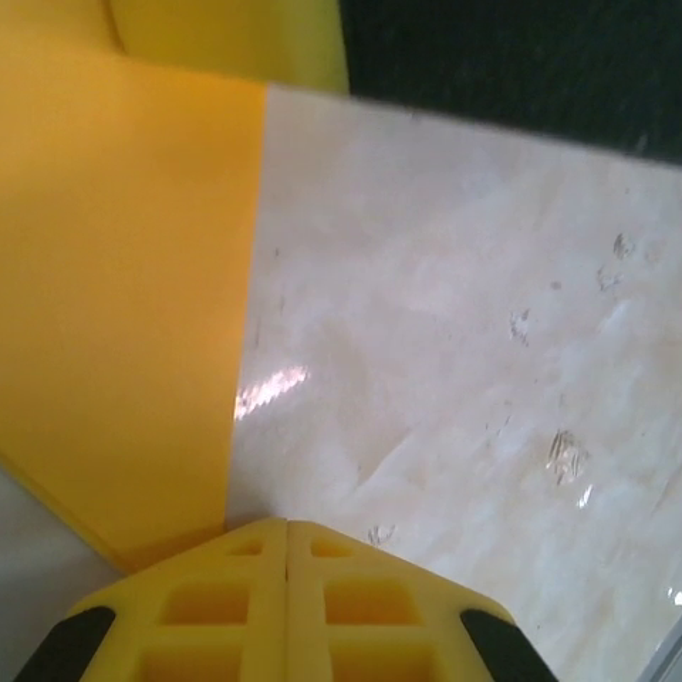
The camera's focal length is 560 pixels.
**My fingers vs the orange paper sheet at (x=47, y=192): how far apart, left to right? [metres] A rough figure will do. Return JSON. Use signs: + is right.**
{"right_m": -0.03}

